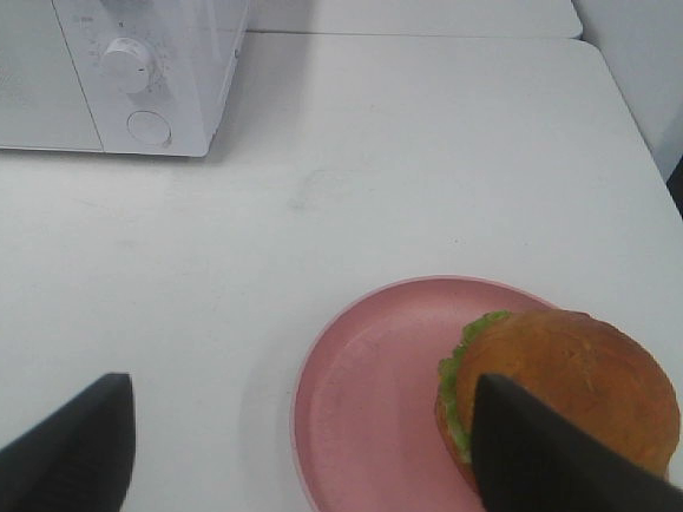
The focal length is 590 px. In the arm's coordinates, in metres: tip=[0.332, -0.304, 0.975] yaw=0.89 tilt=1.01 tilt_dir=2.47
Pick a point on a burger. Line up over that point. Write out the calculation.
Burger: at (576, 372)
Going straight down, the gripper lands: below the picture
Error right in the picture: about 0.129 m
Error up in the picture: about 0.077 m
Picture right, in the arm's axes = (cos(yaw), sin(yaw)) = (cos(0.89), sin(0.89)) = (0.629, 0.777)
Picture up, in the arm's axes = (-sin(yaw), cos(yaw)) = (-0.777, 0.629)
Move = error right * picture right + error up * picture up = 0.129 * (0.629, 0.777) + 0.077 * (-0.777, 0.629) = (0.021, 0.149) m
Goal = tip + move = (0.332, -0.304) + (0.021, 0.149) = (0.353, -0.155) m
Distance to move = sqrt(0.021^2 + 0.149^2) = 0.150 m
Lined up before moving (within 0.02 m)? 0.150 >= 0.02, so no
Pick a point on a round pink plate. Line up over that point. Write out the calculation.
Round pink plate: at (376, 407)
Going straight down, the gripper lands: below the picture
Error right in the picture: about 0.048 m
Error up in the picture: about 0.102 m
Picture right, in the arm's axes = (cos(yaw), sin(yaw)) = (cos(0.89), sin(0.89)) = (0.629, 0.777)
Picture up, in the arm's axes = (-sin(yaw), cos(yaw)) = (-0.777, 0.629)
Move = error right * picture right + error up * picture up = 0.048 * (0.629, 0.777) + 0.102 * (-0.777, 0.629) = (-0.049, 0.101) m
Goal = tip + move = (0.332, -0.304) + (-0.049, 0.101) = (0.283, -0.203) m
Distance to move = sqrt((-0.049)^2 + 0.101^2) = 0.112 m
Lined up before moving (within 0.02 m)? 0.112 >= 0.02, so no
